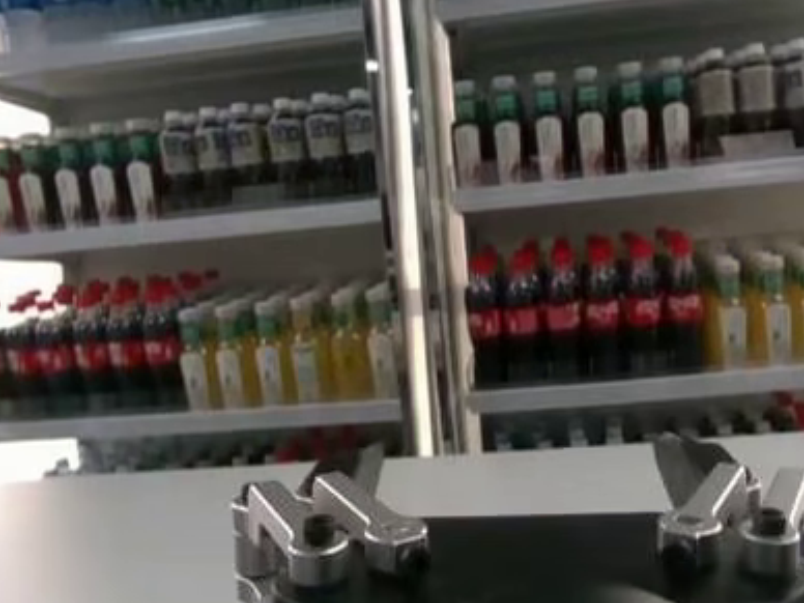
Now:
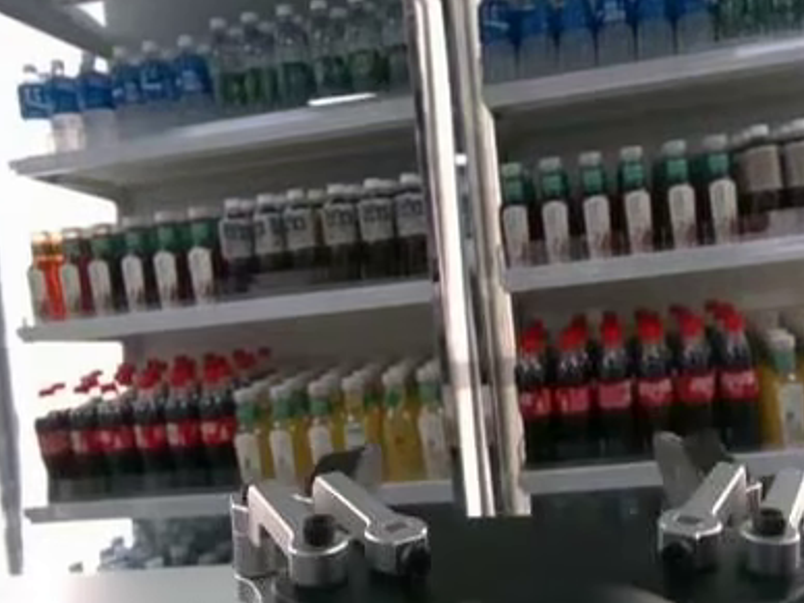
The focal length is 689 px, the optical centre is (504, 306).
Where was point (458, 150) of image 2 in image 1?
[411, 69]
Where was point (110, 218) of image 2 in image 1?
[42, 129]
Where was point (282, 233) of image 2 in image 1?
[226, 148]
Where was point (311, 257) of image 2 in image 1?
[257, 174]
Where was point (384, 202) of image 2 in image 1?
[332, 118]
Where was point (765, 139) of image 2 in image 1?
[720, 63]
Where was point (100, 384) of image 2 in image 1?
[37, 303]
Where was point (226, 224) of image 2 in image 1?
[167, 138]
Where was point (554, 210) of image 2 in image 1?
[507, 130]
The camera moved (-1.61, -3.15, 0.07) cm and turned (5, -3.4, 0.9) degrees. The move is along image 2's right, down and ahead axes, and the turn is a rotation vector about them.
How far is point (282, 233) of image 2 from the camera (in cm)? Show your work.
Match in image 1: (226, 148)
Lens distortion: small
With the camera's turn undone = (226, 148) rotated by (-5, 3.4, -0.9) degrees = (274, 217)
Parallax in y = 217 - 233 = -16 px
Pixels from centre = 217 - 306 = -89 px
Depth = (focal length × move down - pixels from centre × move ahead) / parallax = (689 × (-3.15) - (-89) × 0.07) / (-16) = (-2170.35 - (-6.23)) / (-16) = -2164.12 / (-16) = 135.3 cm
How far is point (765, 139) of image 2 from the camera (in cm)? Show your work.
Match in image 1: (720, 63)
Lens distortion: small
With the camera's turn undone = (720, 63) rotated by (-5, 3.4, -0.9) degrees = (756, 121)
Parallax in y = 121 - 139 = -18 px
Pixels from centre = 121 - 306 = -185 px
Depth = (focal length × move down - pixels from centre × move ahead) / parallax = (689 × (-3.15) - (-185) × 0.07) / (-18) = (-2170.35 - (-12.95)) / (-18) = -2157.4 / (-18) = 119.9 cm
